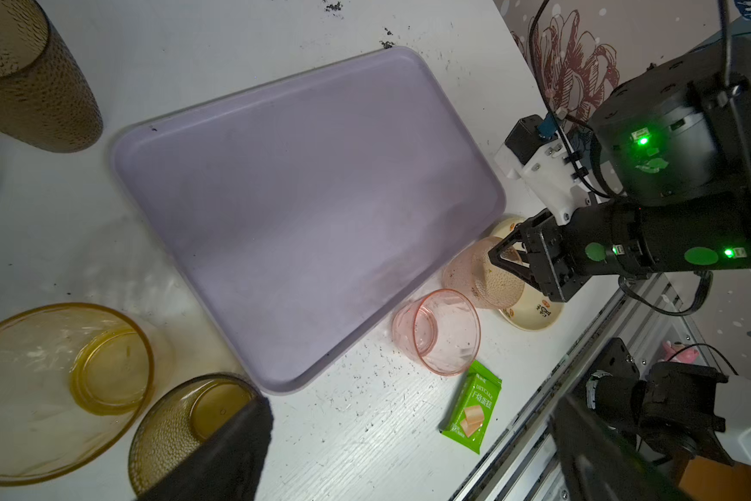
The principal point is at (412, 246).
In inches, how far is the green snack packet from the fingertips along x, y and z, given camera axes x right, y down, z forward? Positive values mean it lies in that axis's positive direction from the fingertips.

2.8, 4.9, 9.4

